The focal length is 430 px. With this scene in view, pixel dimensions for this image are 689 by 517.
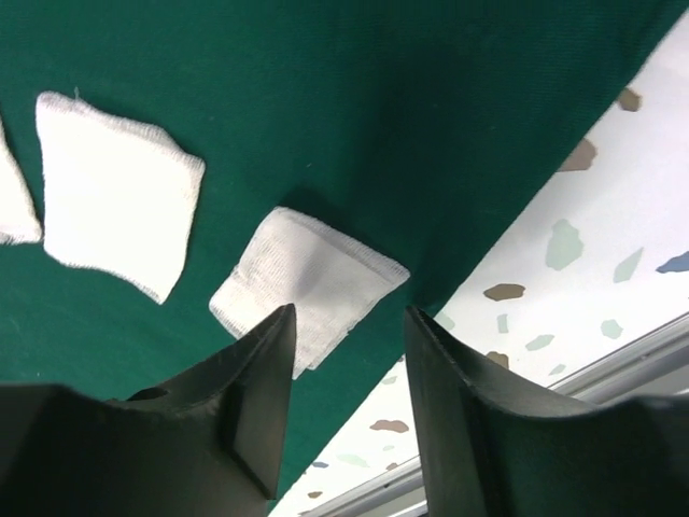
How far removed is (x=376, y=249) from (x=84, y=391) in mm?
179

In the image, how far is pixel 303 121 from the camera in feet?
0.39

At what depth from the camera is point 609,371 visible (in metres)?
0.17

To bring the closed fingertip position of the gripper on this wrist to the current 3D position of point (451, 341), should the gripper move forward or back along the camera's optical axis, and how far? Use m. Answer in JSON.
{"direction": "back", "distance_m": 0.042}

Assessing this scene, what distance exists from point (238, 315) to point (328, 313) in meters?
0.04

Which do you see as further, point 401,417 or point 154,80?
point 401,417

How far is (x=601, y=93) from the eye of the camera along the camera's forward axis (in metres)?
0.11

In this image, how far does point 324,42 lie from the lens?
4.22 inches

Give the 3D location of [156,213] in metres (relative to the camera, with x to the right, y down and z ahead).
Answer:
(-0.067, -0.017, 0.143)

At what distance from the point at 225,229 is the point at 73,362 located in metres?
0.12

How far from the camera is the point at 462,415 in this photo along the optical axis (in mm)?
70

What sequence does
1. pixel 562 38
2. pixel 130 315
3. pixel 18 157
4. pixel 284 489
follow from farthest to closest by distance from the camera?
pixel 284 489 > pixel 130 315 > pixel 18 157 > pixel 562 38

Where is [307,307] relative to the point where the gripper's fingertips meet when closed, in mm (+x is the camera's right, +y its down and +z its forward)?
(-16, -2, 14)

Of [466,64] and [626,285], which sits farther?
[626,285]

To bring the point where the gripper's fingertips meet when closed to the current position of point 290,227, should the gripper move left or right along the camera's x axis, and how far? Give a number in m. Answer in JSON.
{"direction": "left", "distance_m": 0.020}

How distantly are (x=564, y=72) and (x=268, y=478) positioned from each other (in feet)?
0.41

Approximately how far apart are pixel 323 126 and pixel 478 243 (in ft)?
0.20

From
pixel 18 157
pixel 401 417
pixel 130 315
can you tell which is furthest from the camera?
pixel 401 417

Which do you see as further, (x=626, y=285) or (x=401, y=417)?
(x=401, y=417)

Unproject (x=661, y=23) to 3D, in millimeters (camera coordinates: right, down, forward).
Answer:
(70, -55, 96)

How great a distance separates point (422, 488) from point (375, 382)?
4.32 inches

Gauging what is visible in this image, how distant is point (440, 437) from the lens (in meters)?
0.09

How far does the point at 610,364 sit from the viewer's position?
0.17m

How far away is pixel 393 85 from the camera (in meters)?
0.11

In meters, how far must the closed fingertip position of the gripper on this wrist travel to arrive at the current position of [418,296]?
0.03

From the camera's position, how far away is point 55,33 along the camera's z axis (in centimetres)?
11.0

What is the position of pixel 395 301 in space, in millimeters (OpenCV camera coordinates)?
(16, 13, 158)
